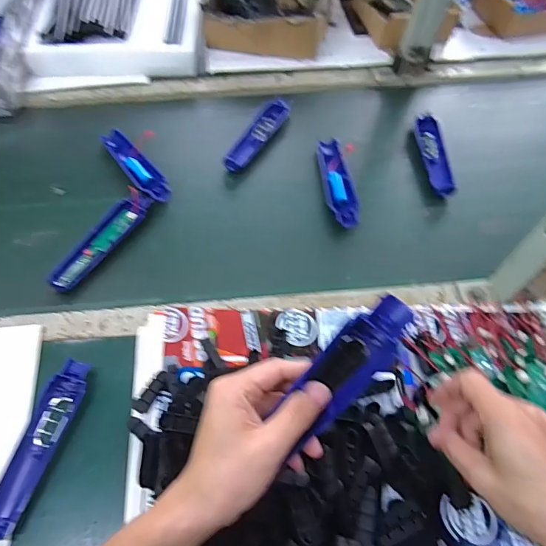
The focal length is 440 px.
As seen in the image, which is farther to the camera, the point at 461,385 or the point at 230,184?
the point at 230,184

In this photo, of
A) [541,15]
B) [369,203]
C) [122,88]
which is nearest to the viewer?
[369,203]

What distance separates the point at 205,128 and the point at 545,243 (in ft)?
1.80

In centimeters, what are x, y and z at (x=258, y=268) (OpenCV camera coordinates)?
(-2.2, -0.6, 60.8)

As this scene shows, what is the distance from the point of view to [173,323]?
0.48 m

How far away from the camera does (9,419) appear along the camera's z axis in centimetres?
41.9

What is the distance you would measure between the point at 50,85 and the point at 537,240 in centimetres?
74.6

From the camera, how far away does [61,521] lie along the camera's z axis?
40.1 centimetres

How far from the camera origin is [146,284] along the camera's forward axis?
1.872 ft

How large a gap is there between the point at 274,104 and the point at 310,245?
25.9cm

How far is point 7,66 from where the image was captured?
0.70 meters

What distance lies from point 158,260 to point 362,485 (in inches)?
14.41

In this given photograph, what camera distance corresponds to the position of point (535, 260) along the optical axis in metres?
0.48

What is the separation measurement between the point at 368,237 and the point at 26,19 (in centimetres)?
70.1

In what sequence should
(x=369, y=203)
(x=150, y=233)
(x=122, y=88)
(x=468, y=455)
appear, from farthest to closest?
(x=122, y=88), (x=369, y=203), (x=150, y=233), (x=468, y=455)

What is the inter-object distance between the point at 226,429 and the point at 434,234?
0.46 meters

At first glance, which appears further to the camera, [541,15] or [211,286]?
[541,15]

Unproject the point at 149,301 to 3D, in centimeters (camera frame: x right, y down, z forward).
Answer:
(-16.7, 3.9, 57.2)

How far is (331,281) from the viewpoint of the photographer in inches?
23.61

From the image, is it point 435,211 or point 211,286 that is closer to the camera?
point 211,286

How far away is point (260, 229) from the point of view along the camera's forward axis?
625mm

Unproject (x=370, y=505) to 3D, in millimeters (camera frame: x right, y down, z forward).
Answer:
(83, 201, 376)

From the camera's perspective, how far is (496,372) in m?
0.43
